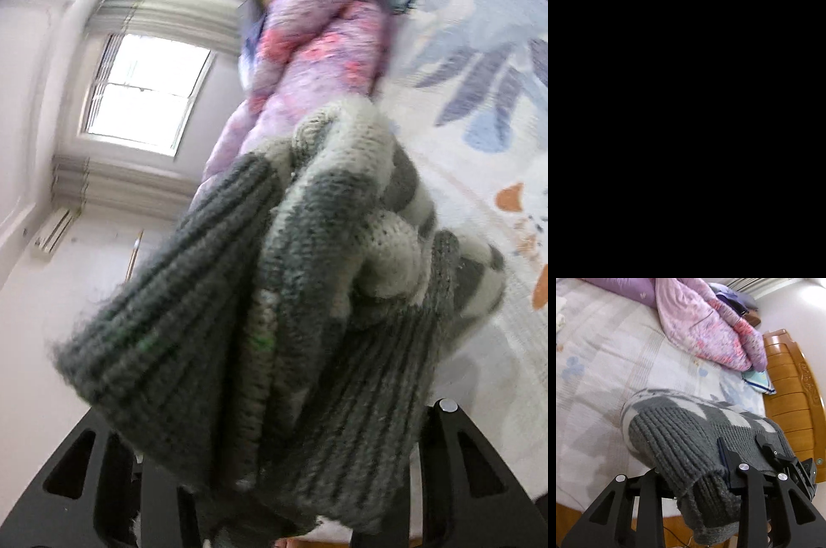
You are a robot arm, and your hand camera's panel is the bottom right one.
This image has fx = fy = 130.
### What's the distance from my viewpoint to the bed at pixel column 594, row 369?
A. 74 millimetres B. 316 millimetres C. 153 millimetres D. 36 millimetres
B

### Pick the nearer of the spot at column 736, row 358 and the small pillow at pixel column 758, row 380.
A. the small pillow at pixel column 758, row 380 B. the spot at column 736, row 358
B

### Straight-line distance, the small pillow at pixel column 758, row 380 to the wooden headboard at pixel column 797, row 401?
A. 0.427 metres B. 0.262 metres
A

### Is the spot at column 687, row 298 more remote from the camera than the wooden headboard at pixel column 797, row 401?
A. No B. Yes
A

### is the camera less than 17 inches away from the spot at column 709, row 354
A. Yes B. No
B

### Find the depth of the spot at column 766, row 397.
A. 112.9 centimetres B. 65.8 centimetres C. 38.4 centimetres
A

